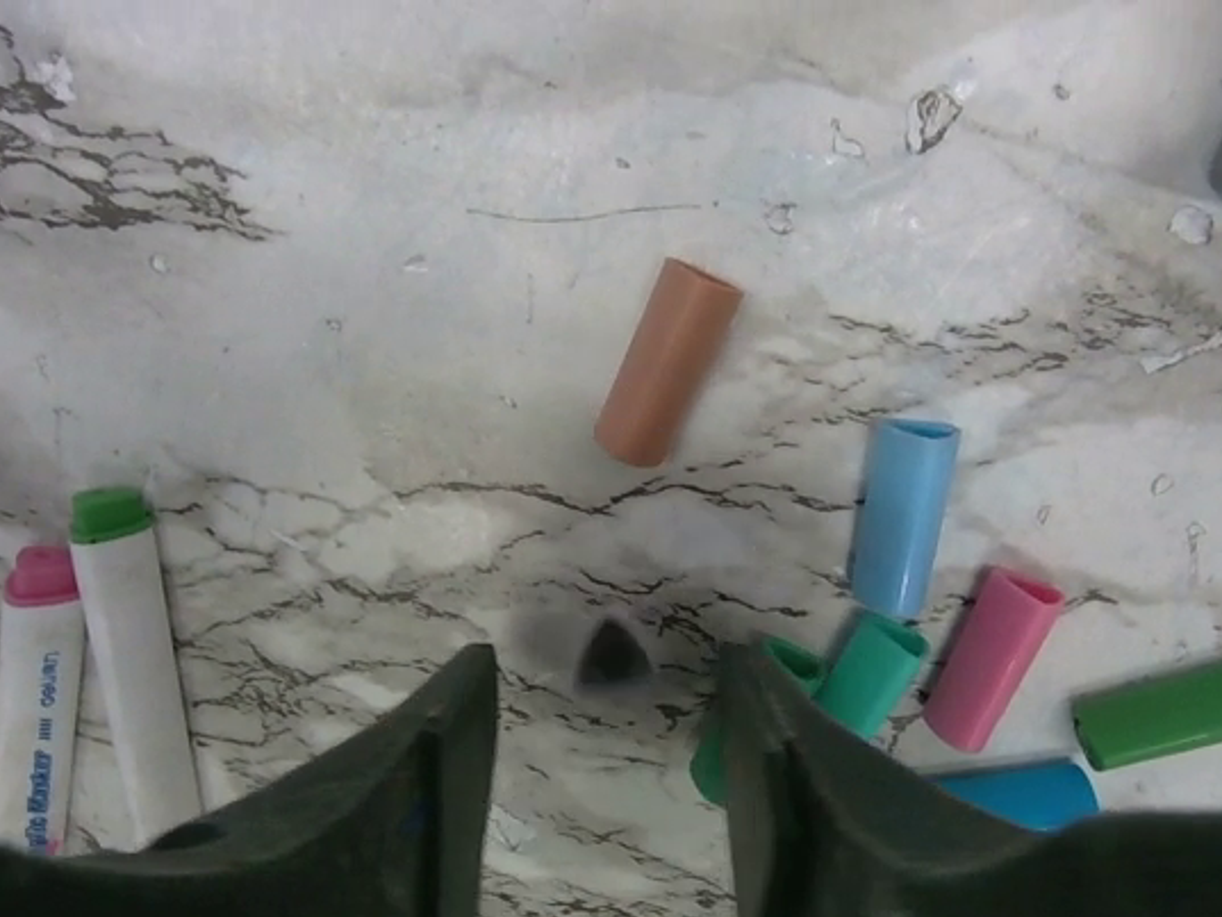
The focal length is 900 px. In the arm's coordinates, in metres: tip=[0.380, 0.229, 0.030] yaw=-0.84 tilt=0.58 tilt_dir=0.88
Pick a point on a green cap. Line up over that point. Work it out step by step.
Green cap: at (103, 513)
Spot straight below the gripper: (617, 632)
Error right in the picture ≈ -0.086 m
Error up in the picture ≈ 0.024 m
Picture right, in the arm's axes = (cos(yaw), sin(yaw)) = (cos(-0.84), sin(-0.84)) = (0.667, -0.745)
Picture up, in the arm's axes = (-sin(yaw), cos(yaw)) = (0.745, 0.667)
Move = error right × picture right + error up × picture up = -0.086 × (0.667, -0.745) + 0.024 × (0.745, 0.667) = (-0.039, 0.080) m
New position = tip + move = (0.380, 0.229) + (-0.039, 0.080) = (0.341, 0.309) m
Distance to move = √((-0.039)² + 0.080²) = 0.089 m
Lined up before moving (within 0.02 m)? 0.089 ≥ 0.02, so no
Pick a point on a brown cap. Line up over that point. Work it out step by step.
Brown cap: at (688, 312)
Spot straight below the gripper: (617, 632)
Error right in the picture ≈ 0.013 m
Error up in the picture ≈ 0.056 m
Picture right, in the arm's axes = (cos(yaw), sin(yaw)) = (cos(-0.84), sin(-0.84)) = (0.667, -0.745)
Picture up, in the arm's axes = (-sin(yaw), cos(yaw)) = (0.745, 0.667)
Move = error right × picture right + error up × picture up = 0.013 × (0.667, -0.745) + 0.056 × (0.745, 0.667) = (0.050, 0.028) m
New position = tip + move = (0.380, 0.229) + (0.050, 0.028) = (0.430, 0.257) m
Distance to move = √(0.050² + 0.028²) = 0.057 m
Lined up before moving (within 0.02 m)? 0.057 ≥ 0.02, so no
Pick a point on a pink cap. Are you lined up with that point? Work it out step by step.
Pink cap: at (1013, 615)
Spot straight below the gripper: (617, 632)
Error right in the picture ≈ 0.065 m
Error up in the picture ≈ 0.009 m
Picture right, in the arm's axes = (cos(yaw), sin(yaw)) = (cos(-0.84), sin(-0.84)) = (0.667, -0.745)
Picture up, in the arm's axes = (-sin(yaw), cos(yaw)) = (0.745, 0.667)
Move = error right × picture right + error up × picture up = 0.065 × (0.667, -0.745) + 0.009 × (0.745, 0.667) = (0.050, -0.042) m
New position = tip + move = (0.380, 0.229) + (0.050, -0.042) = (0.430, 0.187) m
Distance to move = √(0.050² + (-0.042)²) = 0.065 m
Lined up (within 0.02 m)? 0.065 ≥ 0.02, so no
